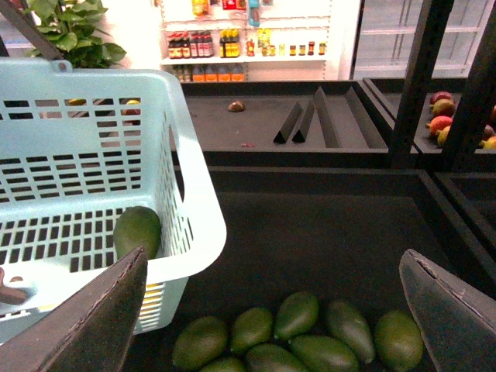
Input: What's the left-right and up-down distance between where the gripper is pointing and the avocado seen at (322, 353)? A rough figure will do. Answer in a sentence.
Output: The horizontal and vertical correction to target the avocado seen at (322, 353) is 4 in to the right and 14 in down.
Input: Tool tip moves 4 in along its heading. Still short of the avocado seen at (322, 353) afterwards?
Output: Yes.
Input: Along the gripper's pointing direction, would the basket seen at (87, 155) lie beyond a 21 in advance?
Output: No.
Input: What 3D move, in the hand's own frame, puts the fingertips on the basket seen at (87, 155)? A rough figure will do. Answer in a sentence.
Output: In the end effector's own frame, reaching the basket seen at (87, 155) takes a move of 9 in to the left, 4 in down and 12 in forward.
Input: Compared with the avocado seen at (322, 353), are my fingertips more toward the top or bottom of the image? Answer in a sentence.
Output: The fingertips are closer to the top edge than the avocado seen at (322, 353).
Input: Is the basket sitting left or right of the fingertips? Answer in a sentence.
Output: From the hand's current position, the basket is to the left.
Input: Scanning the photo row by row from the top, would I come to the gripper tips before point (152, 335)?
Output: Yes.
